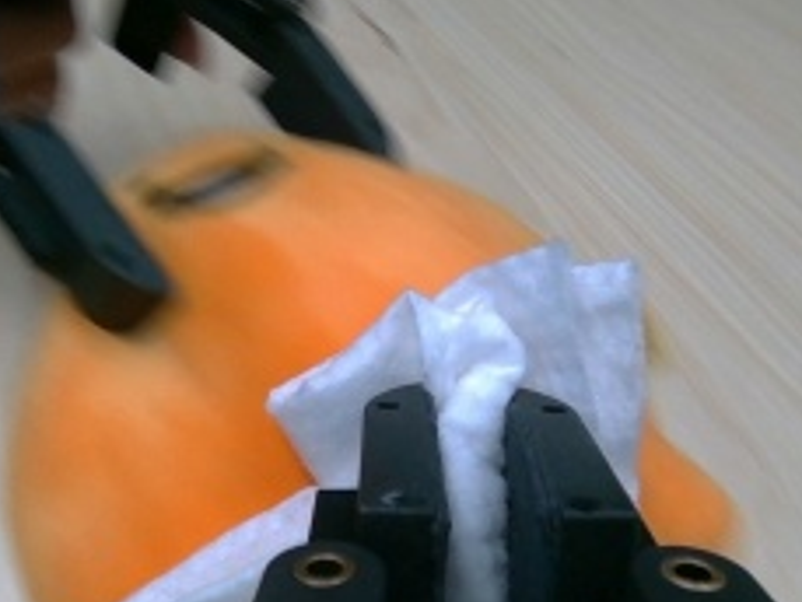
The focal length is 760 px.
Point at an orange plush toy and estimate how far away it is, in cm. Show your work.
Pixel: (292, 229)
Edges: (17, 540), (380, 161)
Size in the image = sqrt((380 - 17)**2 + (540 - 161)**2) = 525 px
Actual size ~ 9.0 cm
Depth = focal length * actual size / size in the image = 760 * 9.0 / 525 = 13.0 cm
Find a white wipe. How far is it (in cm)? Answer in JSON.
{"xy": [530, 327], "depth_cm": 11.7}
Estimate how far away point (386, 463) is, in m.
0.081
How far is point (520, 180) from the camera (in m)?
0.307
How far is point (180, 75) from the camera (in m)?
0.333
